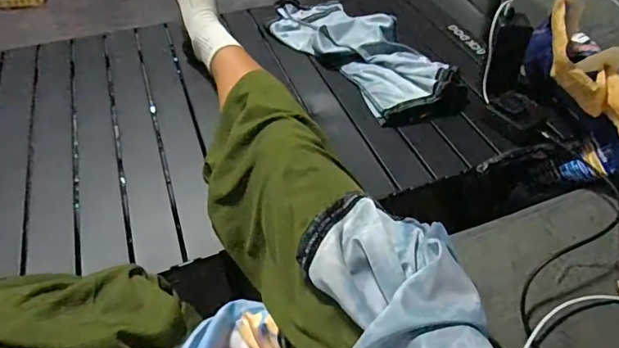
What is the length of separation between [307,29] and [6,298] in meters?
0.675

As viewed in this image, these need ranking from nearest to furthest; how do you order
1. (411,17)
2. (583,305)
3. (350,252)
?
(350,252) → (583,305) → (411,17)

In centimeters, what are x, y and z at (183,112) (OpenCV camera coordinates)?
(-20.4, -10.1, 76.2)

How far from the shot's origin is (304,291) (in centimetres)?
46.3

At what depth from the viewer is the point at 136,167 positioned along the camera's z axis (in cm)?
67.2

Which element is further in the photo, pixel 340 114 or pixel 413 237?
pixel 340 114

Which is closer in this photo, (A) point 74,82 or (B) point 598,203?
(B) point 598,203

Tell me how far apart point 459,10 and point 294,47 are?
2.792ft

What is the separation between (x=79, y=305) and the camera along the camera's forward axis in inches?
17.03

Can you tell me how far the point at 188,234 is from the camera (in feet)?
1.961

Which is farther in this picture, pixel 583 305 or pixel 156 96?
pixel 156 96

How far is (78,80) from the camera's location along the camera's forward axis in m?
0.826

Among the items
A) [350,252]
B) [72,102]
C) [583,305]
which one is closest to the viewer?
[350,252]

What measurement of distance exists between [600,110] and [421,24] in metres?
0.444

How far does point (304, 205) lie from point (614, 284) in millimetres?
403

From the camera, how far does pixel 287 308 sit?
481 mm

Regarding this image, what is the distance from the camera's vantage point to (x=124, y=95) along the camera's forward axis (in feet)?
2.608

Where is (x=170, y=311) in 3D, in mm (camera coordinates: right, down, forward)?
(-132, 131, 461)

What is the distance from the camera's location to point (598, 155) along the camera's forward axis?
0.669 meters

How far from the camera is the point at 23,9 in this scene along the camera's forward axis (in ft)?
6.060

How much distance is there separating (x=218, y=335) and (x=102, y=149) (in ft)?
1.183

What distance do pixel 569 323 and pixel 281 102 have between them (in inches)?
17.50

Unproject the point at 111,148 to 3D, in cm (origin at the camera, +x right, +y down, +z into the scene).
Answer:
(-28.9, -3.9, 69.7)
